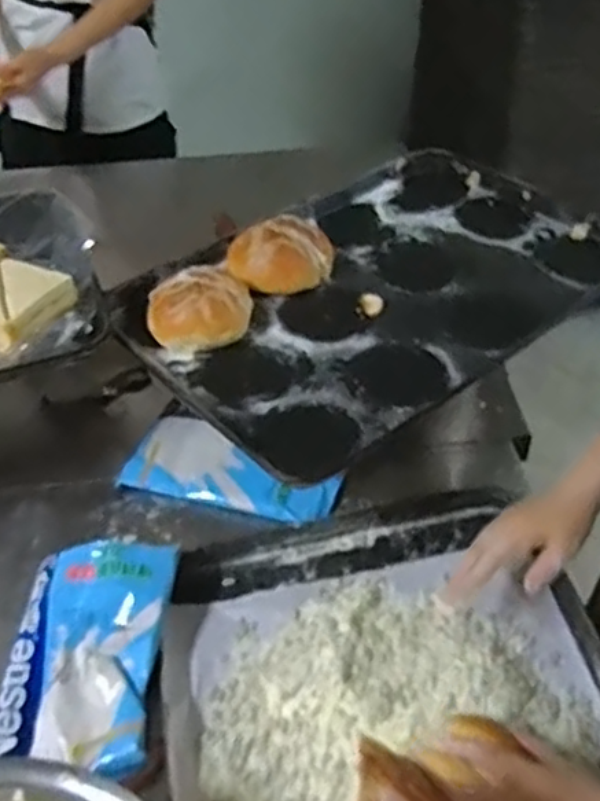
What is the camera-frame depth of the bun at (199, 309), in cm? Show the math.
Edge pixels: (147, 309), (253, 309)
Real size across the view ≈ 12.2 cm
Size in the image = 253 − 147 = 106 px
Focal length ≈ 820 px
Depth = focal length × real size / size in the image = 820 × 12.2 / 106 = 94.4 cm
